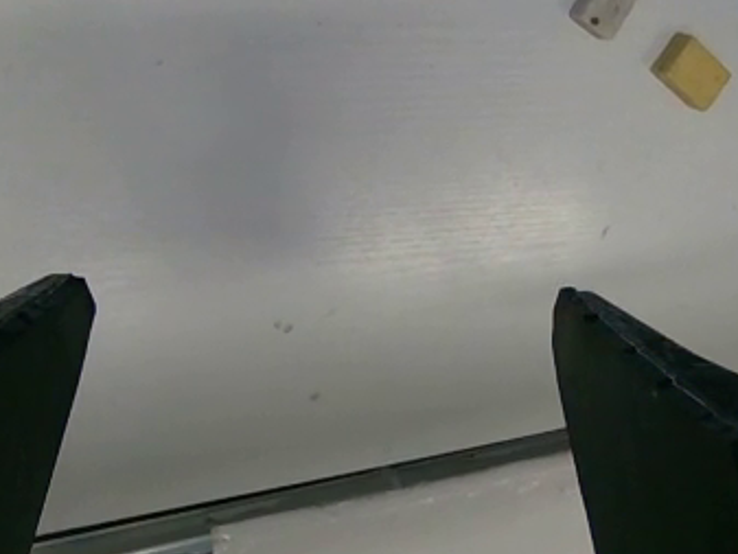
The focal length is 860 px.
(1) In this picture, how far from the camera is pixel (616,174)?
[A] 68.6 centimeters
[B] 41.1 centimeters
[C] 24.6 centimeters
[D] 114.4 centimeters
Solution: B
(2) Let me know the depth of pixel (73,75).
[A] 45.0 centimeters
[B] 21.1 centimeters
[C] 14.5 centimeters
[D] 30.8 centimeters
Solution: D
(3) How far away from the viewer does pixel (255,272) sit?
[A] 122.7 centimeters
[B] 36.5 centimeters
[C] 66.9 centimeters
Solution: B
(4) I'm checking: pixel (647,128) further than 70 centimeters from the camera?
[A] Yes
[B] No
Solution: B
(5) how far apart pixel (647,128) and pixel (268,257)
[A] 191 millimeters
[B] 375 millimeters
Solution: A
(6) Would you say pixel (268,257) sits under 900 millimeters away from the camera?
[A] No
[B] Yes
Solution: B
